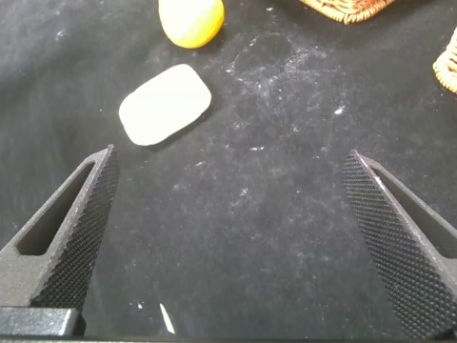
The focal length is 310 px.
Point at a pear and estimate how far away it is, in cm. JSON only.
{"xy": [191, 19], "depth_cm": 31.3}
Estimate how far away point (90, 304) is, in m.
0.242
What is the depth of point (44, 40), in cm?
46.3
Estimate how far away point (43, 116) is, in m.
0.375
